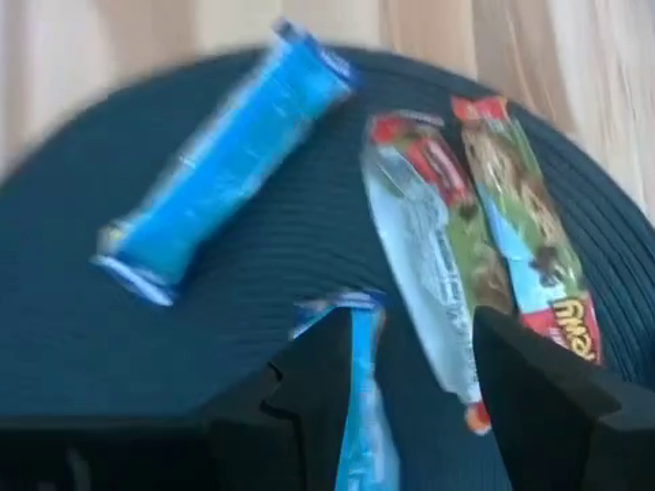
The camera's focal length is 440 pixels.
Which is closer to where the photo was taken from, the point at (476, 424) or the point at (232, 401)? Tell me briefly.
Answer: The point at (232, 401) is closer to the camera.
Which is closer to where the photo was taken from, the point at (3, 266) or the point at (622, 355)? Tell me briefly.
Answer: The point at (622, 355) is closer to the camera.
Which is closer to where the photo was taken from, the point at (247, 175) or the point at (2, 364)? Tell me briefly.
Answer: The point at (247, 175) is closer to the camera.
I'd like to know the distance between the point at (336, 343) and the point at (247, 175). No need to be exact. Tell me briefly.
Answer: About 12 centimeters.
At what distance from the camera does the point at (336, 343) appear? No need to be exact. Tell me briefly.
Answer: Roughly 8 centimeters from the viewpoint.
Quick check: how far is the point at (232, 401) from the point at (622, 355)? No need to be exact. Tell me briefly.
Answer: Roughly 17 centimeters.
